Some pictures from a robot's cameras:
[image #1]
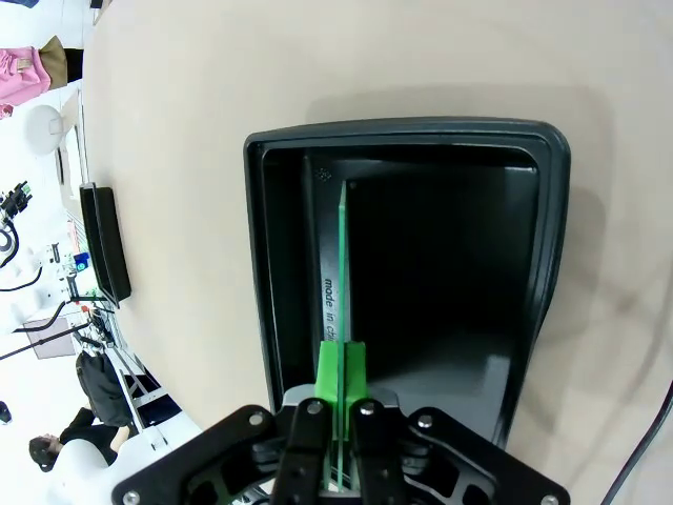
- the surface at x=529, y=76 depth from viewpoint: 105 millimetres
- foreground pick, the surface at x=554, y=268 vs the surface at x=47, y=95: the surface at x=554, y=268
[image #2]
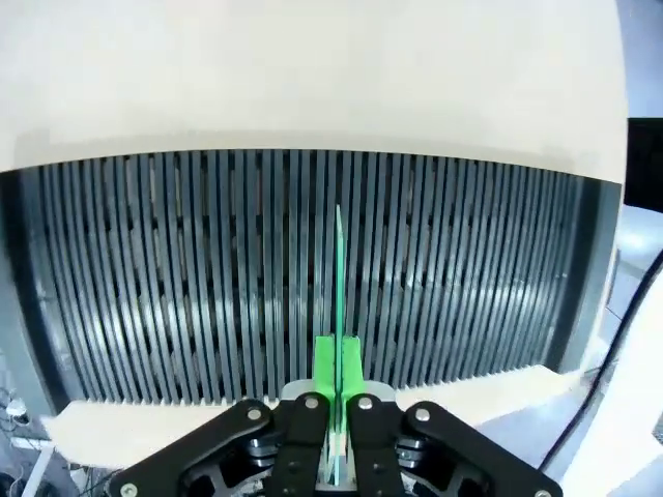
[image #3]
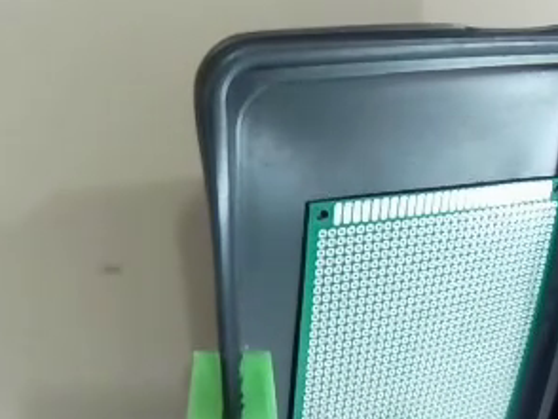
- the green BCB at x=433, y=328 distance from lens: 173 millimetres
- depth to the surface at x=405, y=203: 154 millimetres
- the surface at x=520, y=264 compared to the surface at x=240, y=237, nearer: the surface at x=240, y=237
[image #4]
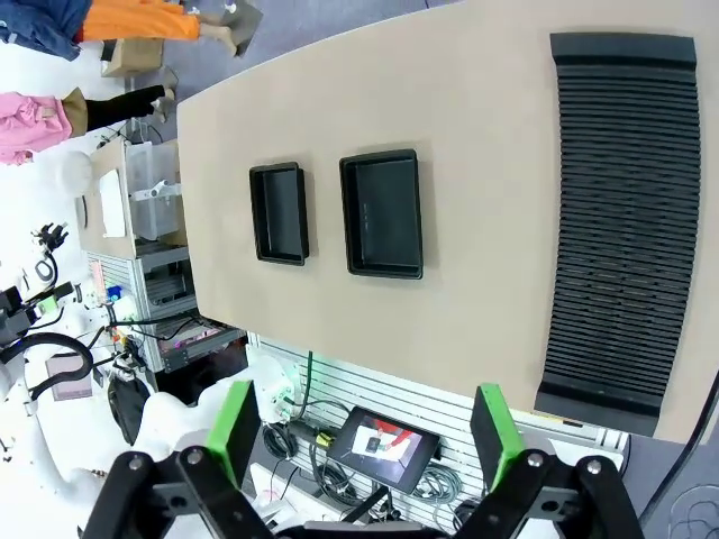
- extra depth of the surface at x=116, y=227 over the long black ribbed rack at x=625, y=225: 1363 millimetres
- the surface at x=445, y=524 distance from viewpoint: 887 millimetres
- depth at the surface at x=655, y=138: 349 millimetres
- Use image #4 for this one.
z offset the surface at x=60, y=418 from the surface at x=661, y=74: 2067 millimetres
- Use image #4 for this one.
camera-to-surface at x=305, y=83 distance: 665 millimetres
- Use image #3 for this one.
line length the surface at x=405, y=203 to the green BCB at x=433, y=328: 39 millimetres
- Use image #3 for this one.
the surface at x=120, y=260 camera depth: 186 millimetres
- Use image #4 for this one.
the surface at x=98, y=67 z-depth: 2650 millimetres
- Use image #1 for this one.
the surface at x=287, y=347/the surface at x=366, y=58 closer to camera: the surface at x=366, y=58
